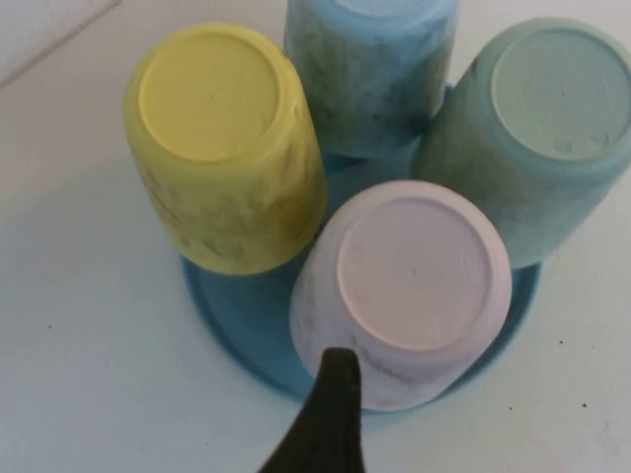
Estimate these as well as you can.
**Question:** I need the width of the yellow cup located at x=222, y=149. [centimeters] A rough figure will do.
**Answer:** Around 6 cm across.

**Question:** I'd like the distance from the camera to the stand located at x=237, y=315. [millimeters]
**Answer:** About 332 mm.

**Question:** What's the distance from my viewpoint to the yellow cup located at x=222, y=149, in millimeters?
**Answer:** Maybe 181 mm.

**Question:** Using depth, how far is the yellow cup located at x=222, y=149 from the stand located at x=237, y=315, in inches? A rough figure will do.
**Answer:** About 7 in.

